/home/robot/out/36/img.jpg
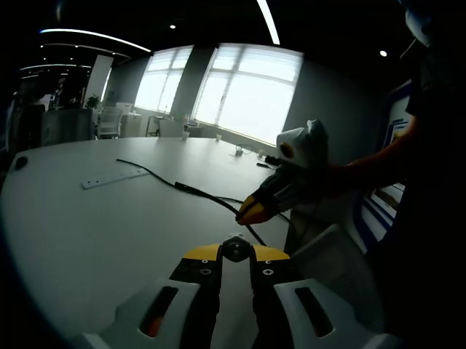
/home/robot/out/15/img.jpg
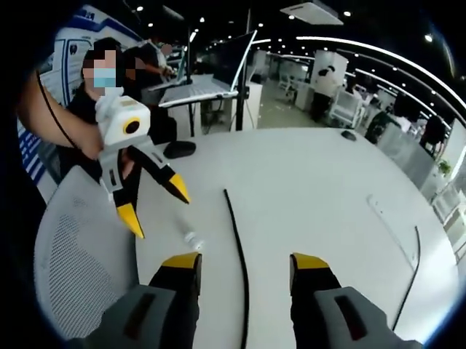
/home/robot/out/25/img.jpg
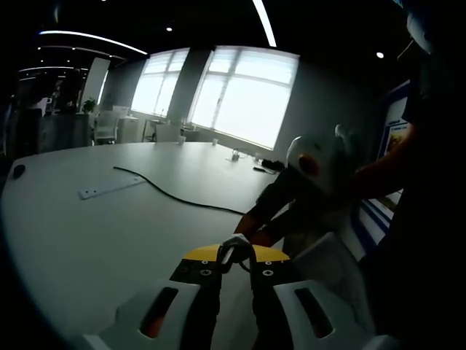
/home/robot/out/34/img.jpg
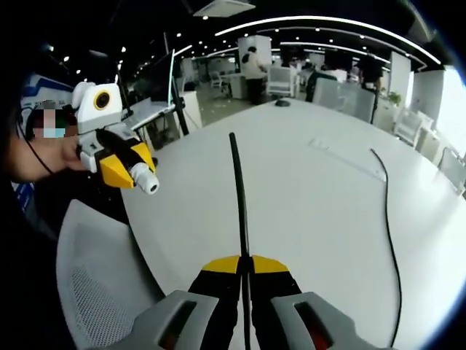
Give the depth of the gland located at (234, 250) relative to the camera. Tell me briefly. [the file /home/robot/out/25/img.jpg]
The gland located at (234, 250) sits about 4.4 inches away.
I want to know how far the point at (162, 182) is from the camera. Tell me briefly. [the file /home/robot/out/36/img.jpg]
That's 21.3 inches.
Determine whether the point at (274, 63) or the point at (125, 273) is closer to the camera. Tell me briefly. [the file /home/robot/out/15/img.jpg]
The point at (125, 273) is the nearer one.
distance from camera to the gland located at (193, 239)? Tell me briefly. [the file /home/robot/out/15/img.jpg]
It's about 9.7 inches away.
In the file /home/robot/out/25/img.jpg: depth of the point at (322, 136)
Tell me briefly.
Looks like 5.8 inches.
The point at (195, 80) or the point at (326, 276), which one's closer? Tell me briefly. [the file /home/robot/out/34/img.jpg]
Going with the point at (326, 276).
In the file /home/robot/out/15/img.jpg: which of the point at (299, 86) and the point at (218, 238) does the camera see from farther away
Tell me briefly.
I think the point at (299, 86).
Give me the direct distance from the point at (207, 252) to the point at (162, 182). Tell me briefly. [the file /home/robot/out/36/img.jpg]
Looks like 20.4 inches.
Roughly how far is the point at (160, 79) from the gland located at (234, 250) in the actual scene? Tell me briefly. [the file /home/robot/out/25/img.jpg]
About 185.0 inches apart.
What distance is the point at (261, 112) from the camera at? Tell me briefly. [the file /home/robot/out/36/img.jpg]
It's roughly 101.5 inches from the lens.
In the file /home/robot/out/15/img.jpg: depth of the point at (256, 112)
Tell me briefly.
I'd estimate 73.0 inches.
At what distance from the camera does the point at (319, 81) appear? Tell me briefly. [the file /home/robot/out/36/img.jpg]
Its depth is about 76.2 inches.
